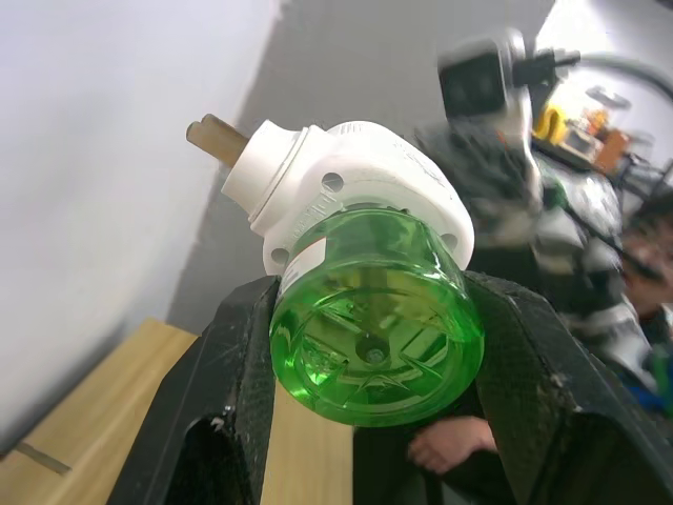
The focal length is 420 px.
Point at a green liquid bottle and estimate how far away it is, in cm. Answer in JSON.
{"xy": [376, 336], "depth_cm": 8.5}
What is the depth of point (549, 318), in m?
0.071
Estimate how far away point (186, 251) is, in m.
0.693
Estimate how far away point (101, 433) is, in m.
0.369
